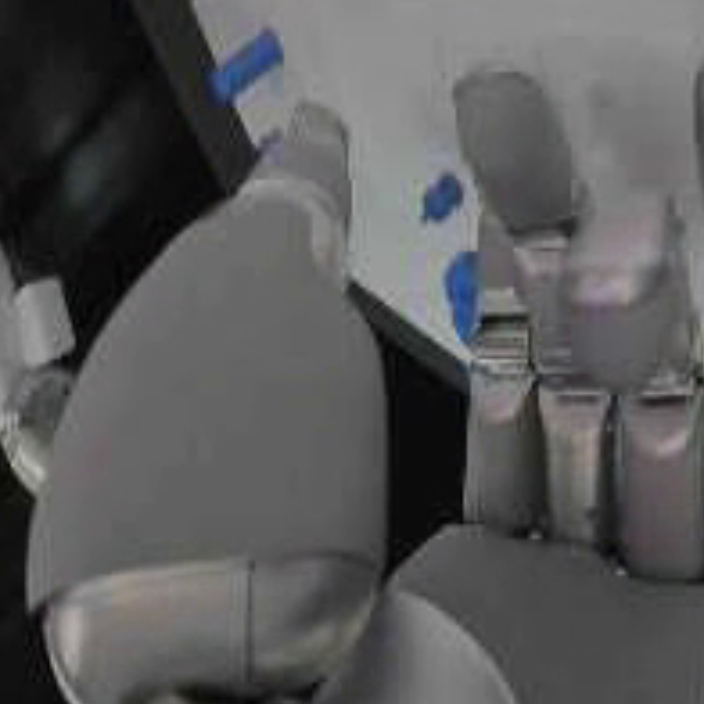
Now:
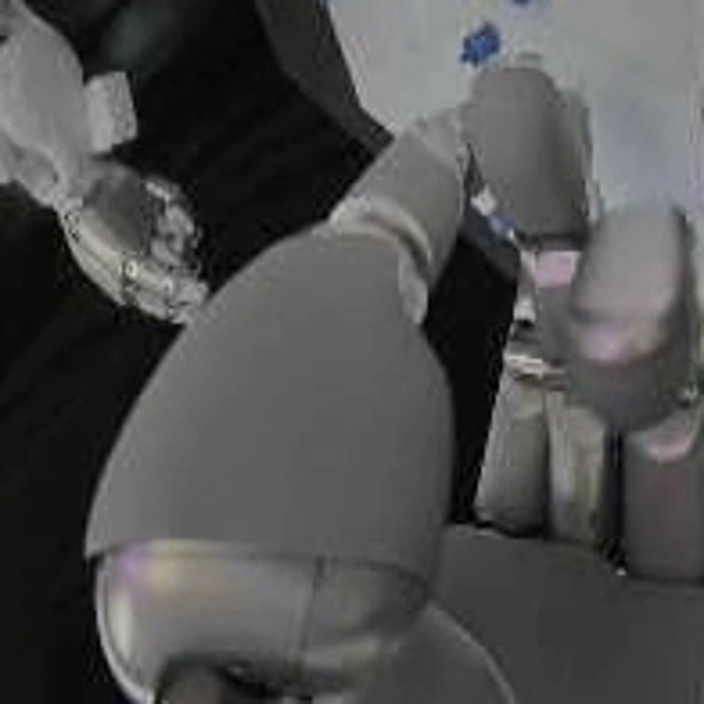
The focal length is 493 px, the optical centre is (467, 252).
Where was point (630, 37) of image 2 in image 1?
[618, 187]
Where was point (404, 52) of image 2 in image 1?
[359, 207]
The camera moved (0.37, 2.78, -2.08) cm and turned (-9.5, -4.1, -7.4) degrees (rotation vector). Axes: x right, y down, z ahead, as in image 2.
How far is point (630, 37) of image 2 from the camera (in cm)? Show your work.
Match in image 1: (618, 187)
Lens distortion: too large to triangulate
Estimated depth: about 16.6 cm
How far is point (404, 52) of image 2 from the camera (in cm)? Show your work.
Match in image 1: (359, 207)
Lens distortion: too large to triangulate
Estimated depth: about 31.5 cm
